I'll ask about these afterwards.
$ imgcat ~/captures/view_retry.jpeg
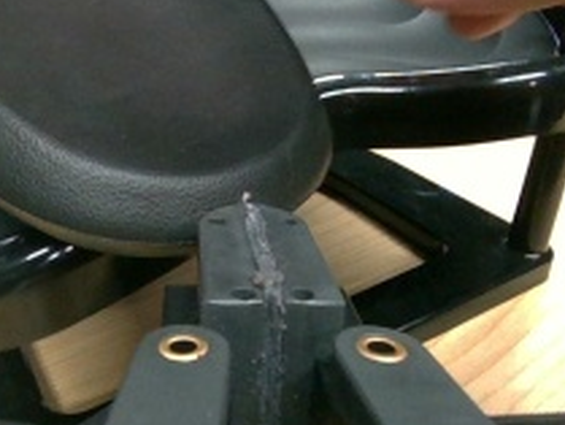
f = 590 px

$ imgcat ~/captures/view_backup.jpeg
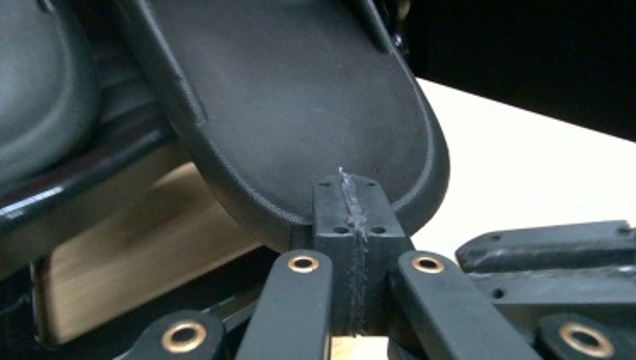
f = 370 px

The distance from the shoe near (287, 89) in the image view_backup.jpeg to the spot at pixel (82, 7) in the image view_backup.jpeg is 12.1 centimeters.
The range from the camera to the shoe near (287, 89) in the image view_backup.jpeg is 14.0 centimeters.
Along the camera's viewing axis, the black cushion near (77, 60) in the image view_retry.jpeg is 14.1 centimeters out.
